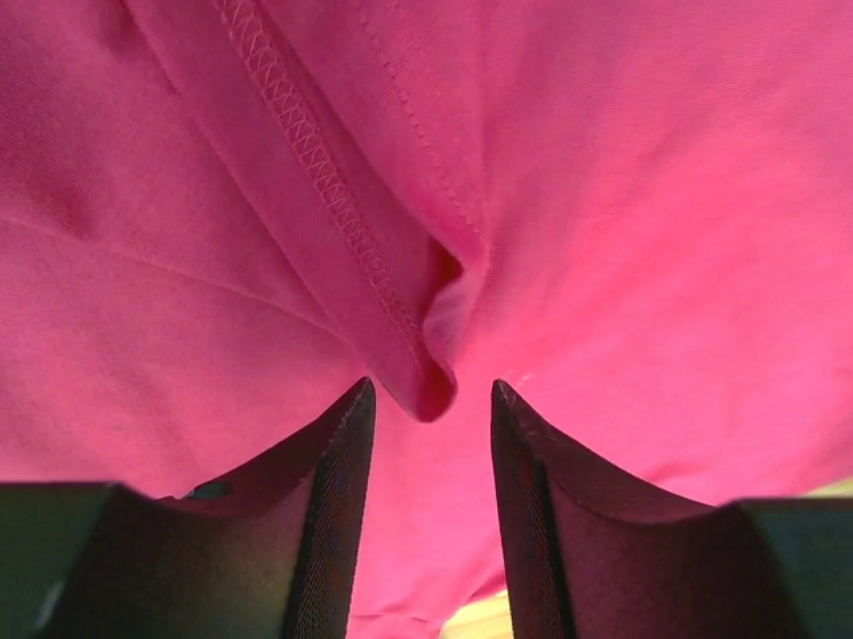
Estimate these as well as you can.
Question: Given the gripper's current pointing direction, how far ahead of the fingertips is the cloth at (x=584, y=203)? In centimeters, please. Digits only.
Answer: 4.1

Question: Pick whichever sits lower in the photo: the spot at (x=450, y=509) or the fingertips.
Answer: the spot at (x=450, y=509)

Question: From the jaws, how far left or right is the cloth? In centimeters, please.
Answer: right 4.3

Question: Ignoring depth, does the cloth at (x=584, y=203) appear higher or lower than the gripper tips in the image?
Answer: higher

